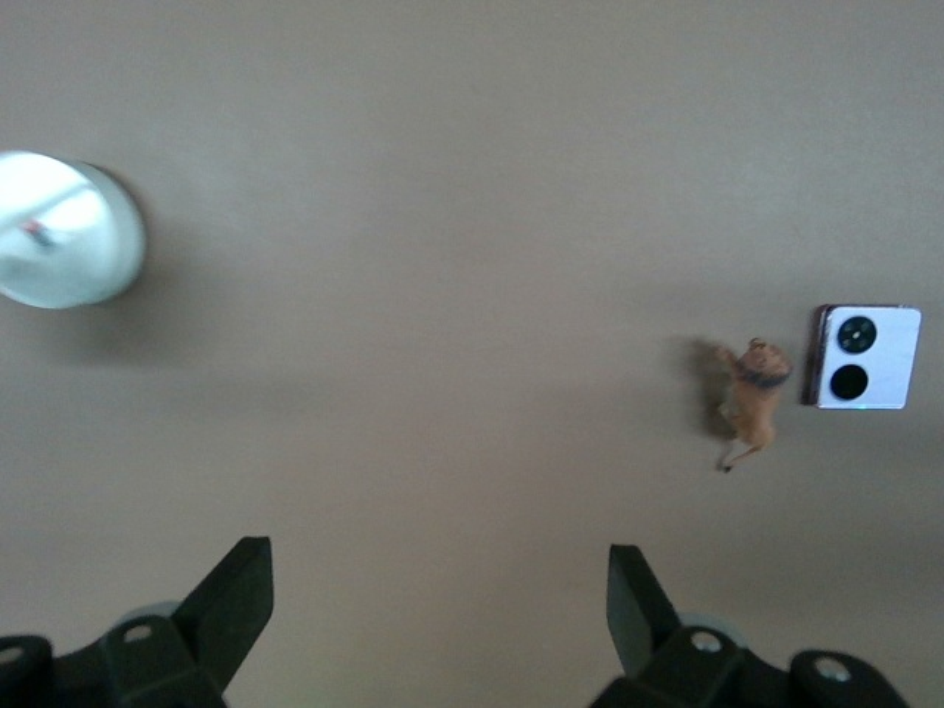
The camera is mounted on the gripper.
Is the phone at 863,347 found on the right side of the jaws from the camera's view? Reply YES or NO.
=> YES
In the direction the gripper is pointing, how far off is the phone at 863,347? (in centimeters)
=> 30.2 centimeters forward.
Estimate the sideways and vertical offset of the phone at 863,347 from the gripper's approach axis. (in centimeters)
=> 32.4 centimeters right, 4.7 centimeters up.
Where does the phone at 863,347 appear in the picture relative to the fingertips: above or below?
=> Above.
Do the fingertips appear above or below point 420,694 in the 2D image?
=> Above.
